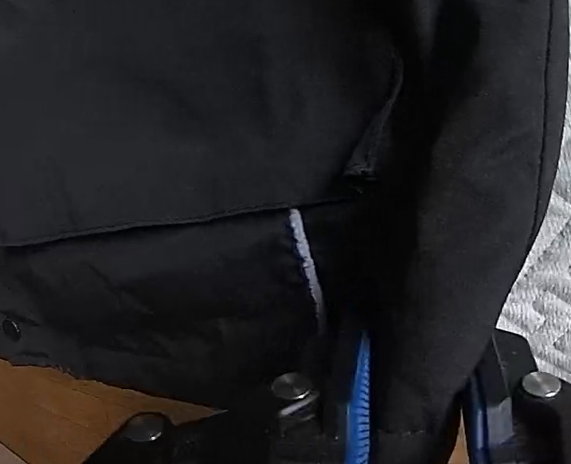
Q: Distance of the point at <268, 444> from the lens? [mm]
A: 72
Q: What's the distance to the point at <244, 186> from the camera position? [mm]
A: 144
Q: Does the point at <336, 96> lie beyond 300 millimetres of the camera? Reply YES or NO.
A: NO
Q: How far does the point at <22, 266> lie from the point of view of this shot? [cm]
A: 18.0
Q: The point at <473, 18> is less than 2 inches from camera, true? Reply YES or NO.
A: NO
